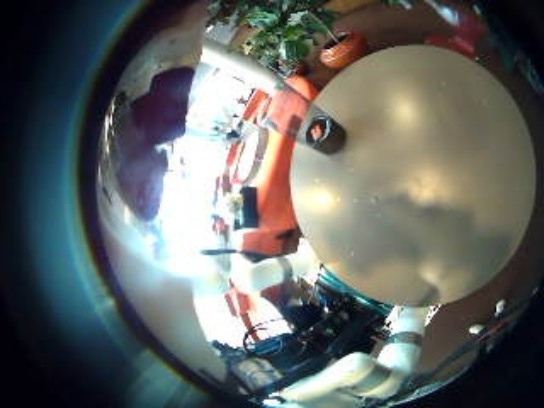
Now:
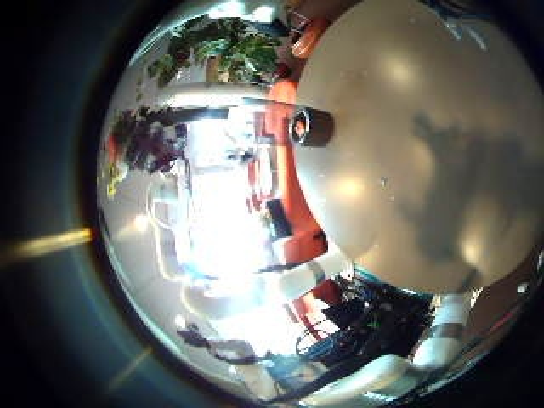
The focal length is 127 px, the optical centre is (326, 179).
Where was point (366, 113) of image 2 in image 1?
[376, 142]
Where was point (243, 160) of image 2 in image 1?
[228, 138]
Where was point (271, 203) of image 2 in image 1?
[247, 189]
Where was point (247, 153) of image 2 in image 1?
[234, 132]
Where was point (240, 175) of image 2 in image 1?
[219, 151]
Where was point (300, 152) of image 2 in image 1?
[300, 151]
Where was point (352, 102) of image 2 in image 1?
[368, 129]
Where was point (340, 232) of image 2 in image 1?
[319, 235]
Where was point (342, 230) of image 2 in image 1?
[322, 234]
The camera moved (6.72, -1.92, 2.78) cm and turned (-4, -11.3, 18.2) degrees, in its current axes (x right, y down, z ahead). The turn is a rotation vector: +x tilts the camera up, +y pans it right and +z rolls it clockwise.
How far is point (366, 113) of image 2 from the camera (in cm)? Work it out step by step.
Match in image 1: (376, 142)
Lens distortion: too large to triangulate
Depth ~ 26.8 cm
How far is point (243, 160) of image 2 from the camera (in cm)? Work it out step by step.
Match in image 1: (228, 138)
Lens distortion: too large to triangulate
Depth ~ 391.9 cm
